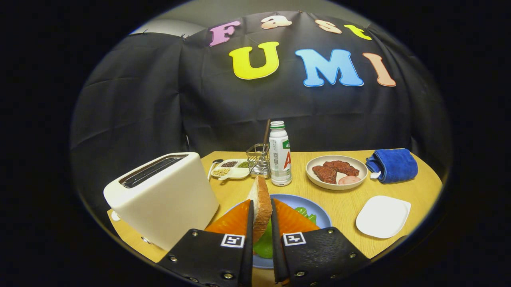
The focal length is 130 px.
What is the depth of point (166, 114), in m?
0.718
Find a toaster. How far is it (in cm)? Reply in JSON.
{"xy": [160, 197], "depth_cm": 13.0}
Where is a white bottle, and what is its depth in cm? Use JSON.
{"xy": [279, 150], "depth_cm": 33.7}
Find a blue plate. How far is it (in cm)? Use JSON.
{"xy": [293, 200], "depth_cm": 26.6}
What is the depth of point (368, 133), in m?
0.526
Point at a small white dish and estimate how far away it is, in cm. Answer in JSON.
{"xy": [318, 160], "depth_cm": 45.0}
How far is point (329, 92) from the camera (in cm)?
54.2
